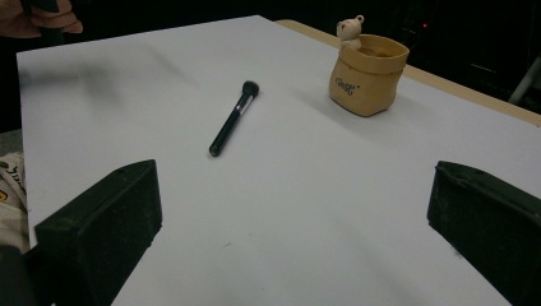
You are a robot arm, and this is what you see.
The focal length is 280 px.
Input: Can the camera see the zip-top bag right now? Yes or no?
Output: no
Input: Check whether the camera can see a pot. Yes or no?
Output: yes
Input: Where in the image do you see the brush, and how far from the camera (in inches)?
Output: x=234, y=119, 13 inches
